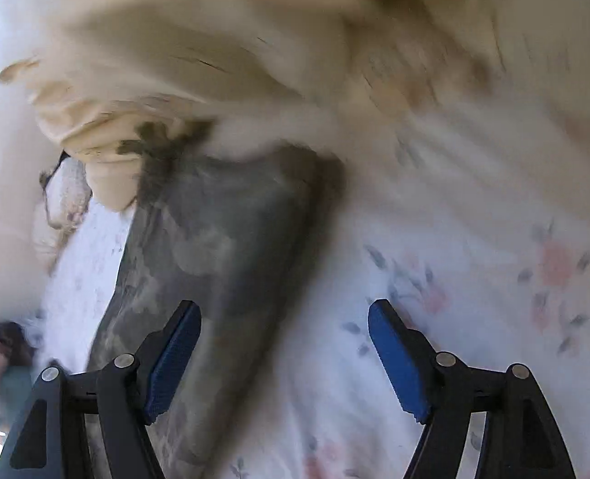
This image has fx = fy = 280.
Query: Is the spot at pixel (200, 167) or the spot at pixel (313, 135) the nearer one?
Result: The spot at pixel (313, 135).
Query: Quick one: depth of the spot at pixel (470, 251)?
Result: 9.2 cm.
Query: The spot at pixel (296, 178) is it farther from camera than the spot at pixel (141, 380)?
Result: Yes.
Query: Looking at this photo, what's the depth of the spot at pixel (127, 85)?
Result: 14.6 cm.
